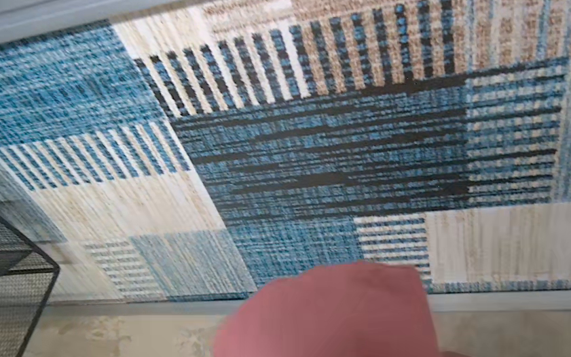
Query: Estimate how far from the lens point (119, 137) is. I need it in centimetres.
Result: 43.9
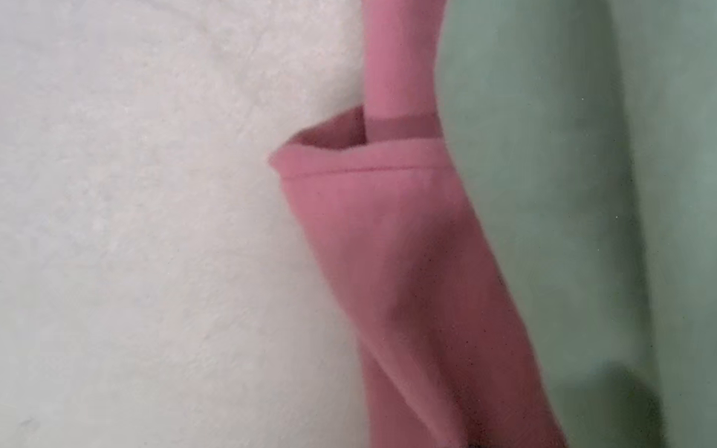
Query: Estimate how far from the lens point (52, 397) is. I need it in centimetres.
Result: 12.8
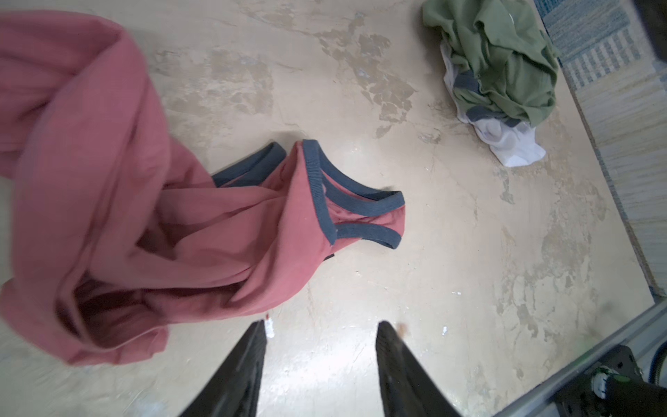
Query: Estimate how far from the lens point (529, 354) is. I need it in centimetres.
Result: 33.5
